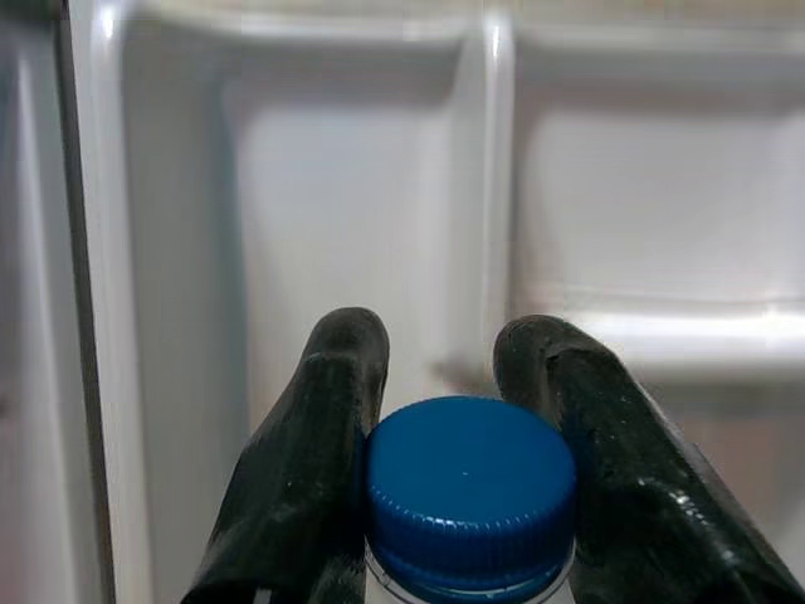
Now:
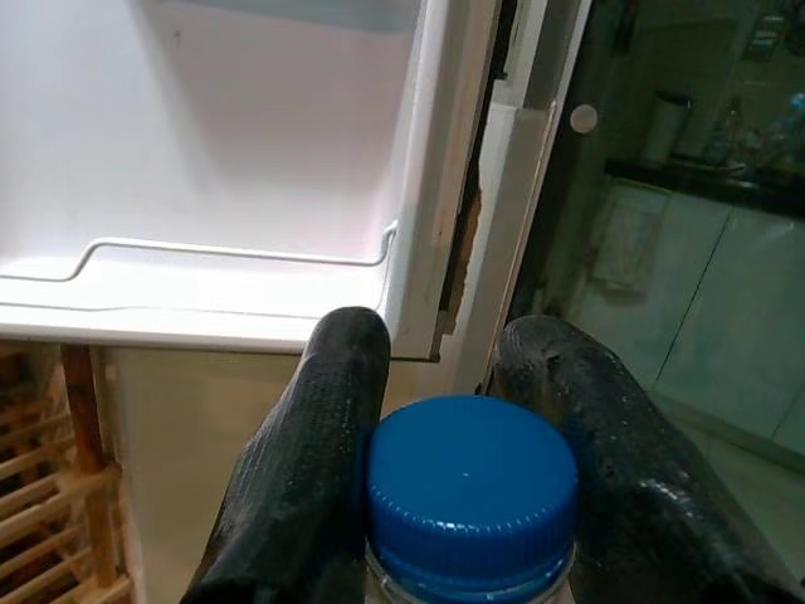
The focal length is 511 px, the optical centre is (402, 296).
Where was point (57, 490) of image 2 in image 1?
out of view
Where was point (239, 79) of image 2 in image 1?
hidden
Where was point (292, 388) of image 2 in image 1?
on the gripper
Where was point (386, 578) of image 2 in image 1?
on the gripper
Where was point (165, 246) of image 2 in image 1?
out of view
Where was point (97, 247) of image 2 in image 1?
out of view
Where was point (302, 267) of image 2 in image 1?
out of view
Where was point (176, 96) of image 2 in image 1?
hidden
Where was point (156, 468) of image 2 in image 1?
out of view
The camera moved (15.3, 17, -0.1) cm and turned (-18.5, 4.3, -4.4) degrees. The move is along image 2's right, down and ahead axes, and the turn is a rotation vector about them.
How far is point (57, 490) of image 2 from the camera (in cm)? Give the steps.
Same point in image 1: out of view, so can't triangulate
Estimated depth ≈ 52.0 cm
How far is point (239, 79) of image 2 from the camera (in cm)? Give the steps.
Same point in image 1: hidden, so can't triangulate
Estimated depth ≈ 28.8 cm
